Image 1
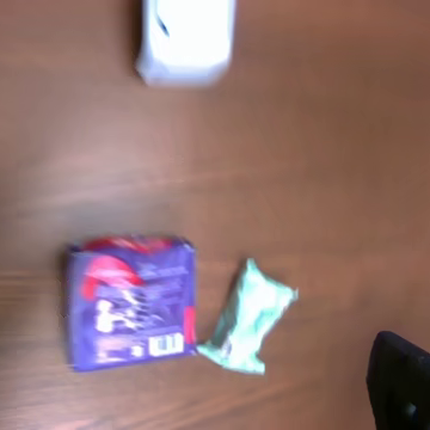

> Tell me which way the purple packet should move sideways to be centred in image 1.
right
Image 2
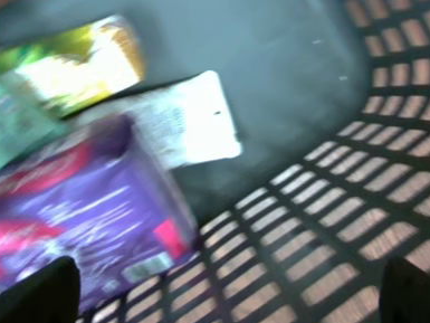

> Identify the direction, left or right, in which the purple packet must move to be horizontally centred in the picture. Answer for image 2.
right
